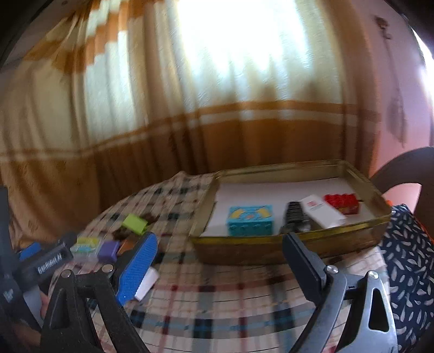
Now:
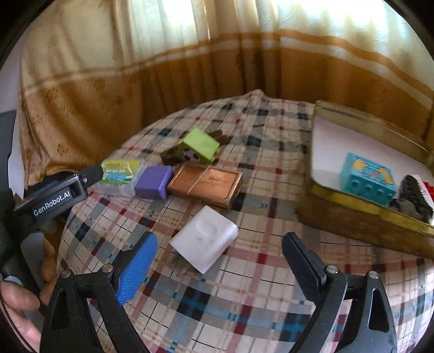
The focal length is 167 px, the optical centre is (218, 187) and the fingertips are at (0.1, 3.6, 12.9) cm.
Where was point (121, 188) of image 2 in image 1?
[88, 256]
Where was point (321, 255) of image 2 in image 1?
[216, 281]
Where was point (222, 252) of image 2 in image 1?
[150, 287]
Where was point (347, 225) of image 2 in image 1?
[229, 257]
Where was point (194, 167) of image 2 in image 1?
[132, 239]
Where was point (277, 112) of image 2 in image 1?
[194, 187]
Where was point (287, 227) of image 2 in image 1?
[191, 267]
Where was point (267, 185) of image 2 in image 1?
[178, 244]
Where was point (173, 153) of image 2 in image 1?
[119, 231]
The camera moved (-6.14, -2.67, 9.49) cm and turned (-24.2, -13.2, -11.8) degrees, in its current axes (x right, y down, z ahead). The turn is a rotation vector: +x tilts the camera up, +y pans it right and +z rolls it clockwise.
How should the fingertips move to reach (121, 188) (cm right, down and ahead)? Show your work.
Same point in image 1: (88, 256)
Lens distortion: too large to triangulate
Depth by eye ≈ 17.7 cm
Right of the camera ≈ -11.8 cm
Down from the camera ≈ 0.1 cm
Offset = (right, down, depth) − fingertips = (-11.8, 0.1, 17.7) − (0.1, 3.6, 12.9) = (-11.9, -3.5, 4.8) cm
Would the fingertips close on that exact spot? no
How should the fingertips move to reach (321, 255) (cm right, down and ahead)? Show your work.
Same point in image 1: (216, 281)
Lens distortion: too large to triangulate
Depth by eye ≈ 11.6 cm
Right of the camera ≈ 8.9 cm
Down from the camera ≈ 5.9 cm
Offset = (right, down, depth) − fingertips = (8.9, 5.9, 11.6) − (0.1, 3.6, 12.9) = (8.8, 2.3, -1.3) cm
Would the fingertips close on that exact spot? no
